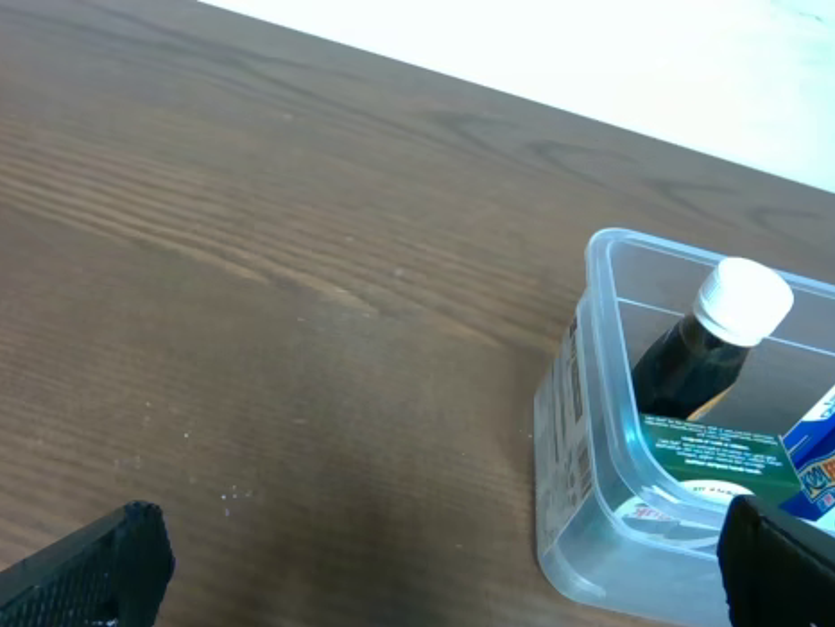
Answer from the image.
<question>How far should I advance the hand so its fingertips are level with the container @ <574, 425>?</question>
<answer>11.6 centimeters.</answer>
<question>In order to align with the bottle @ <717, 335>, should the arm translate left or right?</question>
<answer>Right.</answer>
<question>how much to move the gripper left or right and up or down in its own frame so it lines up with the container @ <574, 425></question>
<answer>5.7 centimeters to the right and 6.3 centimeters down.</answer>
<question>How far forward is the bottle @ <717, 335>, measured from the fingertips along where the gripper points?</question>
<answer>12.3 centimeters.</answer>
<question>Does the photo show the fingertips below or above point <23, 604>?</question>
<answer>Above.</answer>
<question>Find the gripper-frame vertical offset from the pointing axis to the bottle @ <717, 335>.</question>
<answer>2.7 centimeters down.</answer>
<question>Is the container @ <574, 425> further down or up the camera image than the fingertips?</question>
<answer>Up.</answer>
